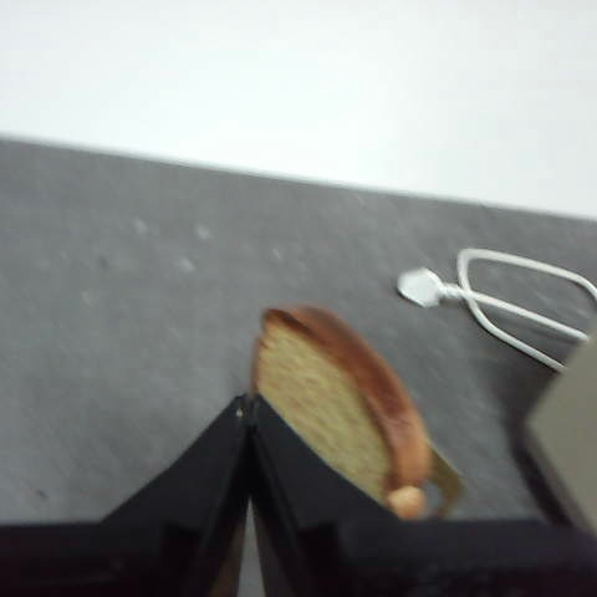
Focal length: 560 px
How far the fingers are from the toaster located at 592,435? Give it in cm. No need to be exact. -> 29 cm.
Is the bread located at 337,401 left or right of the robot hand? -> Right.
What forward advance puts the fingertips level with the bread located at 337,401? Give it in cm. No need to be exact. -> 9 cm.
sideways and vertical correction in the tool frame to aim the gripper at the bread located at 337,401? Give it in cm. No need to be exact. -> Right by 4 cm, then down by 5 cm.
